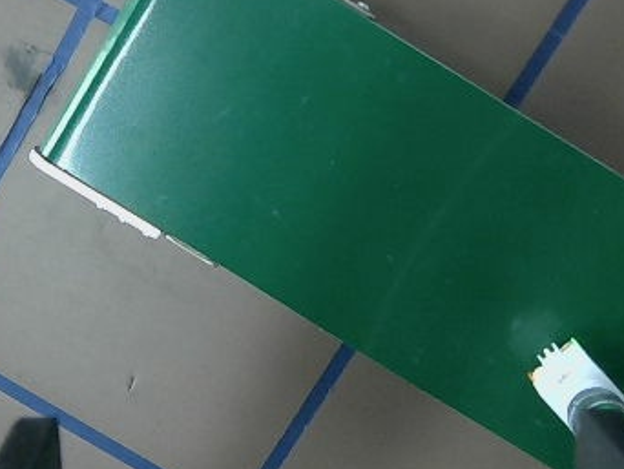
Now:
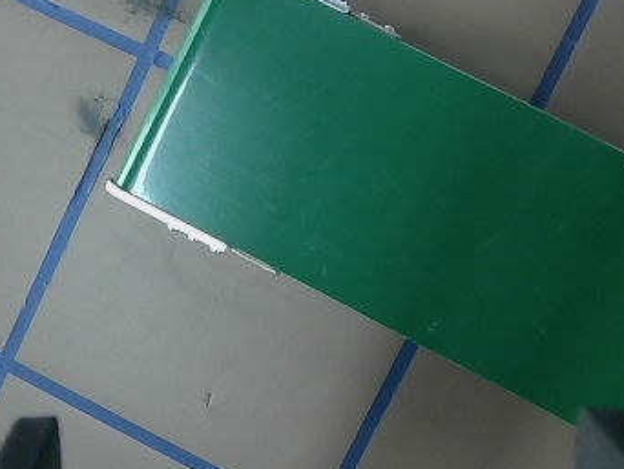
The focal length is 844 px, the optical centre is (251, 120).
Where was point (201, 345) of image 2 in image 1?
[127, 327]
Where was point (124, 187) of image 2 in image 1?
[51, 158]
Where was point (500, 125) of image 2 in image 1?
[475, 126]
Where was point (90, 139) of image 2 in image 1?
[18, 94]
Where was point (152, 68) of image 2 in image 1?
[94, 21]
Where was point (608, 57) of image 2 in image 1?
[596, 54]
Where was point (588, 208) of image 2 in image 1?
[560, 225]
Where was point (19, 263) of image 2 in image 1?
out of view
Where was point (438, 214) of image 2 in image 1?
[397, 218]
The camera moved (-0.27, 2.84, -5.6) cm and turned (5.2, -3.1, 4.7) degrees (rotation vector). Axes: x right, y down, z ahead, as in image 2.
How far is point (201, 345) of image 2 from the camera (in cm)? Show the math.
Same point in image 1: (127, 327)
Lens distortion: small
Without the rotation = (127, 327) rotated by (-5.2, 3.1, -4.7) degrees = (191, 417)
Parallax in y = 417 - 345 = 72 px
Pixels from centre = 417 - 120 = 297 px
Depth = (focal length * move down - pixels from centre * move ahead) / parallax = (844 * 2.84 - 297 * (-5.6)) / 72 = (2396.96 - (-1663.2)) / 72 = 4060.16 / 72 = 56.4 cm
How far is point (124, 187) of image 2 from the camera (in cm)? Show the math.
Same point in image 1: (51, 158)
Lens distortion: small
Without the rotation = (51, 158) rotated by (-5.2, 3.1, -4.7) degrees = (104, 249)
Parallax in y = 249 - 187 = 62 px
Pixels from centre = 249 - 120 = 129 px
Depth = (focal length * move down - pixels from centre * move ahead) / parallax = (844 * 2.84 - 129 * (-5.6)) / 62 = (2396.96 - (-722.4)) / 62 = 3119.36 / 62 = 50.3 cm
